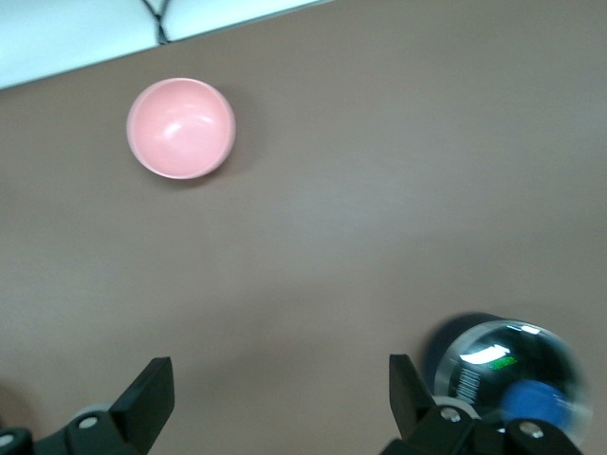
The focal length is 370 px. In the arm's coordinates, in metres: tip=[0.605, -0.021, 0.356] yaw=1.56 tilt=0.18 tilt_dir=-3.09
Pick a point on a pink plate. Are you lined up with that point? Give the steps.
Pink plate: pixel (180, 123)
Going straight down, the gripper lands at: (298, 286)
Gap right in the picture ≈ -0.162 m
Gap up in the picture ≈ 0.228 m
Picture right, in the arm's axes = (cos(yaw), sin(yaw)) = (cos(1.56), sin(1.56)) = (0.011, 1.000)
Picture up, in the arm's axes = (-sin(yaw), cos(yaw)) = (-1.000, 0.011)
Move = gap right × picture right + gap up × picture up = -0.162 × (0.011, 1.000) + 0.228 × (-1.000, 0.011) = (-0.230, -0.159) m
New position = tip + move = (0.605, -0.021) + (-0.230, -0.159) = (0.375, -0.180) m
Length of the move = √((-0.230)² + (-0.159)²) = 0.280 m
Lined up (within 0.02 m)? 0.280 ≥ 0.02, so no
